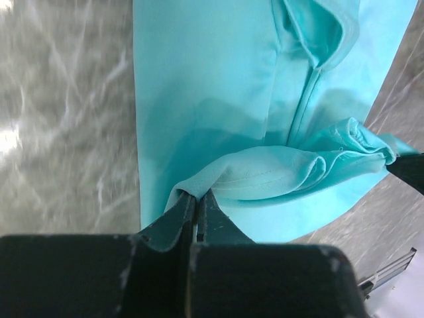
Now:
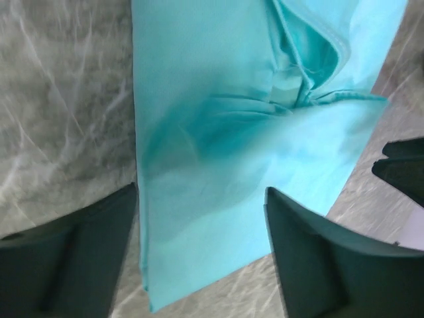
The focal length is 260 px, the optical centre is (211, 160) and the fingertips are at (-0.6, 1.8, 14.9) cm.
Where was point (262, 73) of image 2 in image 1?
[265, 54]
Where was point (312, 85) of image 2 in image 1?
[317, 62]
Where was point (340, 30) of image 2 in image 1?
[349, 10]
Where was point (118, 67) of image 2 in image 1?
[118, 35]
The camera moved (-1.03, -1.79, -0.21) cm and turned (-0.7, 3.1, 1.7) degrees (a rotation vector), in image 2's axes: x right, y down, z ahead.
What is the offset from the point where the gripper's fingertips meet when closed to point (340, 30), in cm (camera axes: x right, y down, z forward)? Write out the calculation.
Same point in image 1: (349, 10)
Lens distortion: small
With the camera's turn undone = (349, 10) rotated by (0.7, -3.1, -1.7) degrees = (328, 6)
Shift in y = 6 − 30 = -24 px
Pixels from centre = 6 − 160 = -154 px
Depth = (focal length × move down − pixels from centre × move ahead) / shift = (260 × (-1.79) − (-154) × (-0.21)) / (-24) = (-465.4 − 32.34) / (-24) = -497.74 / (-24) = 20.7 cm
Right of the camera ≈ 10.4 cm
Down from the camera ≈ -10.5 cm
From the fingertips = (right, down, depth) − fingertips = (10.4, -10.5, 20.7) − (-0.6, 1.8, 14.9) = (11.0, -12.3, 5.8) cm
Between the fingers? no
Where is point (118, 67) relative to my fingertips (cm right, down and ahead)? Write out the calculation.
Same point in image 1: (118, 35)
Lens distortion: small
With the camera's turn undone = (118, 35) rotated by (0.7, -3.1, -1.7) degrees = (97, 31)
Shift in y = 31 − 67 = -36 px
Pixels from centre = 31 − 160 = -129 px
Depth = (focal length × move down − pixels from centre × move ahead) / shift = (260 × (-1.79) − (-129) × (-0.21)) / (-36) = (-465.4 − 27.09) / (-36) = -492.49 / (-36) = 13.7 cm
Right of the camera = (x − centre x) × depth / focal length = (118 − 211) × 13.7 / 260 = -4.9 cm
Down from the camera = (y − centre y) × depth / focal length = (67 − 160) × 13.7 / 260 = -4.9 cm
From the fingertips = (right, down, depth) − fingertips = (-4.9, -4.9, 13.7) − (-0.6, 1.8, 14.9) = (-4.3, -6.7, -1.2) cm
Between the fingers? no
